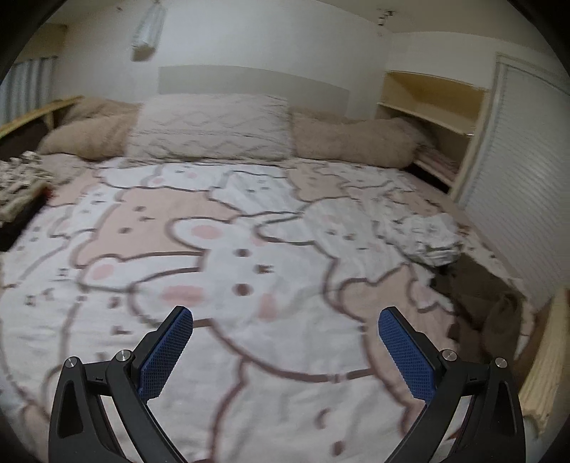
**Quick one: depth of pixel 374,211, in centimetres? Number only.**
59.6

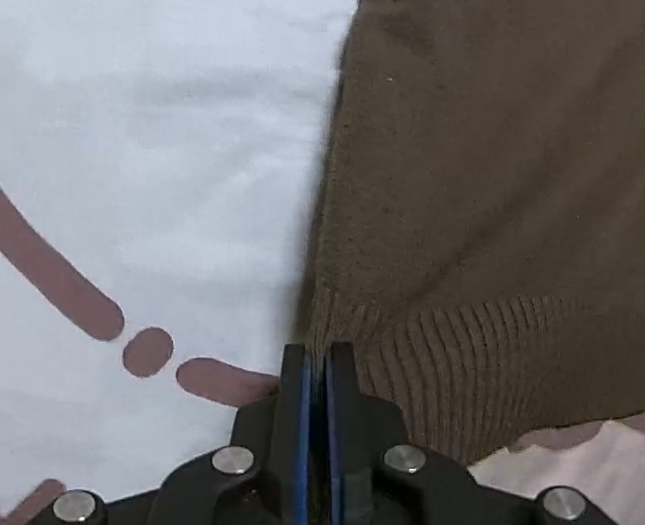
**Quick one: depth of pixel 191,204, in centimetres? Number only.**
14.3

